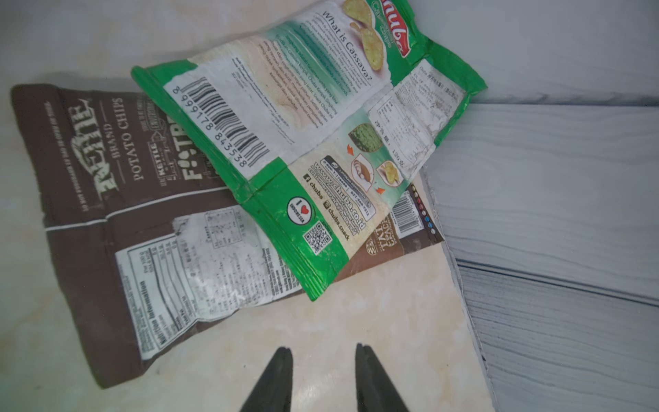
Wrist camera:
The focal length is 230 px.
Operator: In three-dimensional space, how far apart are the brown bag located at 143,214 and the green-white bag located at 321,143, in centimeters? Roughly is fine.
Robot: About 14 cm apart.
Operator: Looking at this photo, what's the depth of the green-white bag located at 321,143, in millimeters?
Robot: 199 mm.
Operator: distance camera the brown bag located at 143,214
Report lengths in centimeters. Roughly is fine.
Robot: The brown bag located at 143,214 sits about 14 cm away.
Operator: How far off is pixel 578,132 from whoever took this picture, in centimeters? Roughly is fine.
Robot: About 20 cm from the camera.
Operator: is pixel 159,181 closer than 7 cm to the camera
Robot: Nope.
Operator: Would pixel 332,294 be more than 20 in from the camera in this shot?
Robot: Nope.
